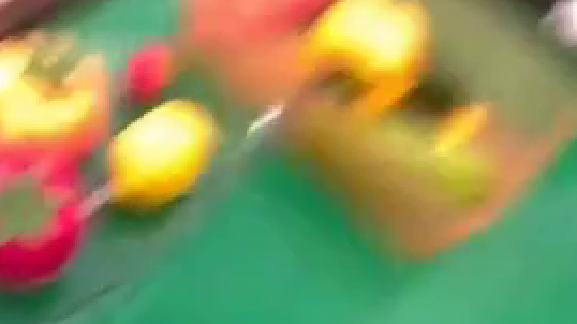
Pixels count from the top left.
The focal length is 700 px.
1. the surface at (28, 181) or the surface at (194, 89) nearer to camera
the surface at (28, 181)
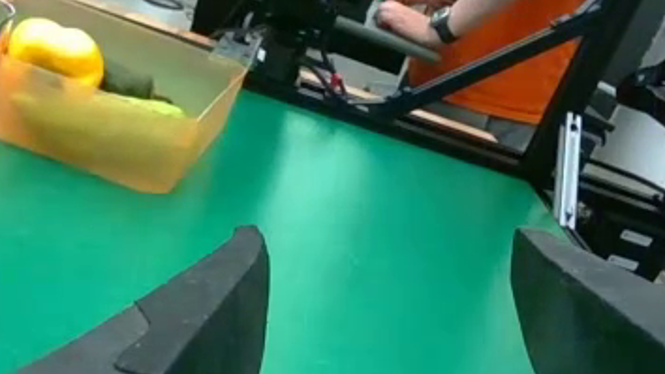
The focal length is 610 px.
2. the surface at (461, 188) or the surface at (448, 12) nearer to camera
the surface at (461, 188)
